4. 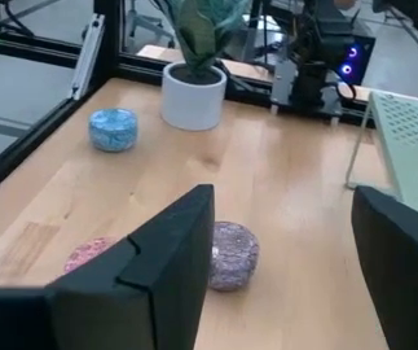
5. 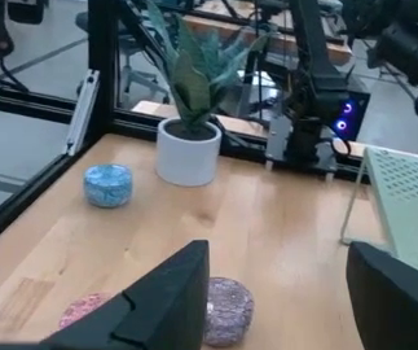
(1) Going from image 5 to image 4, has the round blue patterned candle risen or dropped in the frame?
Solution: risen
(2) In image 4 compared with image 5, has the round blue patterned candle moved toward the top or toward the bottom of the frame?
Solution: toward the top
